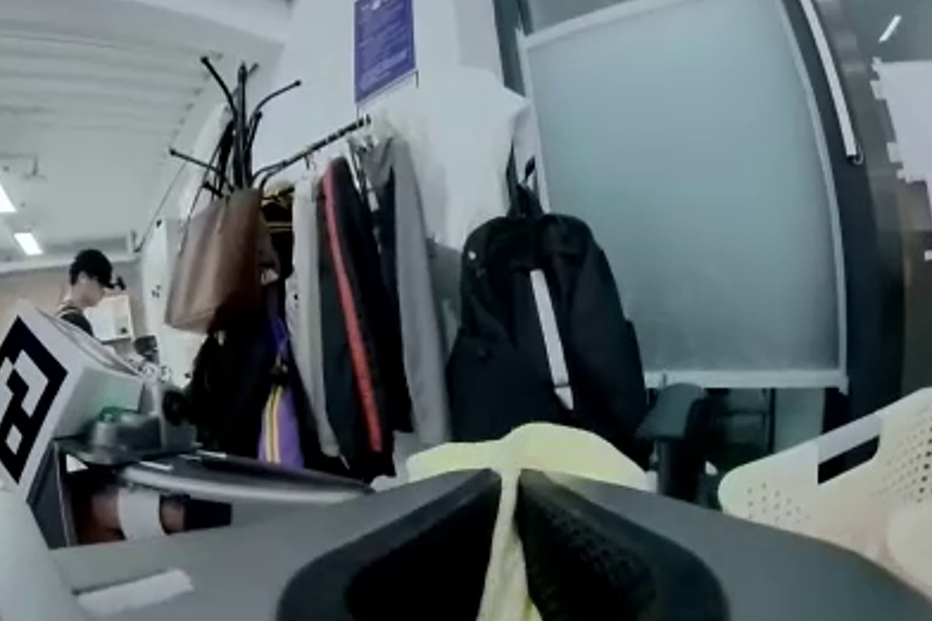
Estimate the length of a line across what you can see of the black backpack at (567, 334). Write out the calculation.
True size ≈ 28.4 cm
Endpoints: (461, 321), (635, 343)
Size in pixels = √((635 − 461)² + (343 − 321)²) = 175 px
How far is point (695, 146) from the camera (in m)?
0.962
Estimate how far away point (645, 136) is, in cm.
103.1
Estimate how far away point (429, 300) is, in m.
0.663
